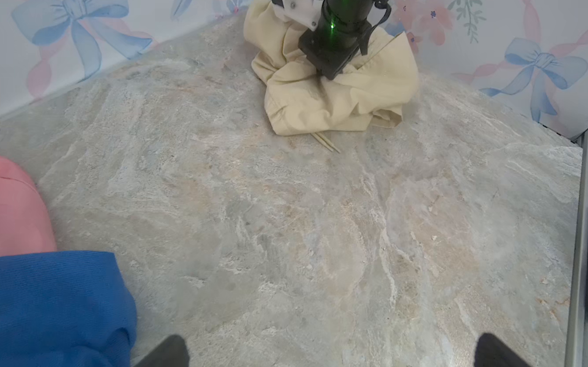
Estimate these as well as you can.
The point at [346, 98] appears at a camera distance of 44.2 centimetres.
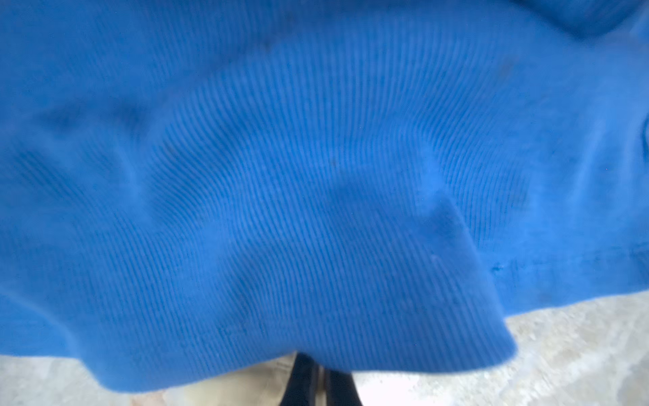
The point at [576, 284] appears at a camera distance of 8.9 centimetres.
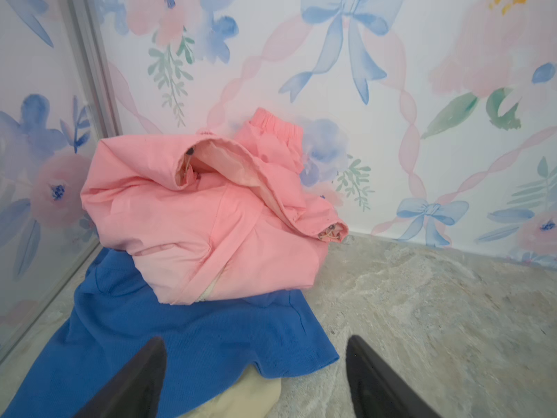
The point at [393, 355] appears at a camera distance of 35.7 centimetres.
